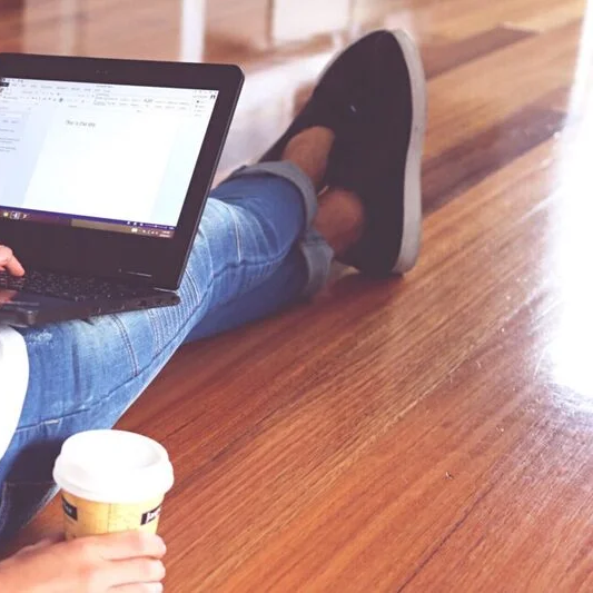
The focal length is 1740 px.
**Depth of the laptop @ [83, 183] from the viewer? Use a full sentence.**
From where the picture was taken, the laptop @ [83, 183] is about 5.5 ft away.

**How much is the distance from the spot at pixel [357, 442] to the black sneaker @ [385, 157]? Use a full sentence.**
The segment joining the spot at pixel [357, 442] and the black sneaker @ [385, 157] has a length of 1.4 ft.

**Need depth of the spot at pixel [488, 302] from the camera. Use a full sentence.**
The picture puts the spot at pixel [488, 302] at a depth of 6.6 ft.

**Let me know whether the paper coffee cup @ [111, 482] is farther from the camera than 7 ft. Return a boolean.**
False

